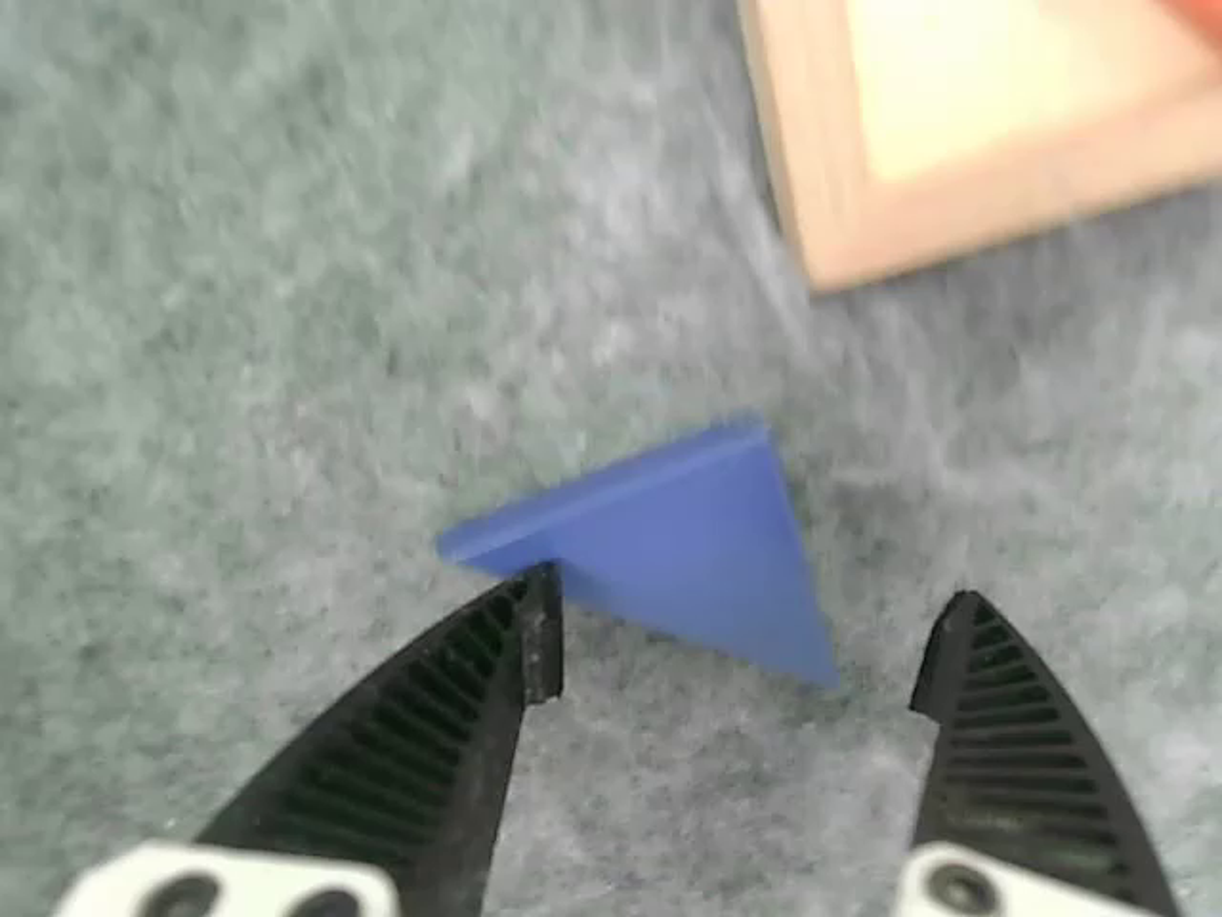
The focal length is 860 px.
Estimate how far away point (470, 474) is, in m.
0.123
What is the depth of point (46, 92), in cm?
9.7
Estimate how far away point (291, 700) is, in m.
0.134
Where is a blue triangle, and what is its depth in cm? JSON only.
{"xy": [676, 539], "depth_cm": 12.3}
